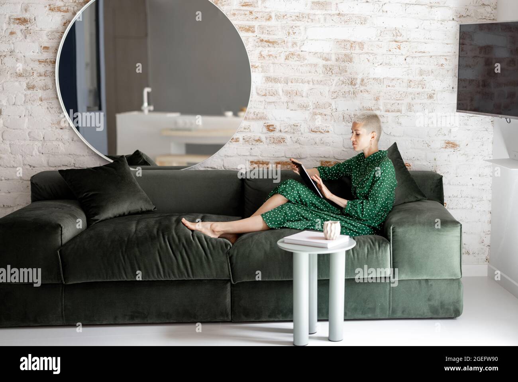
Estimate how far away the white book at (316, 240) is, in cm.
282.8
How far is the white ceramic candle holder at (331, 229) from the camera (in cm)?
278.3
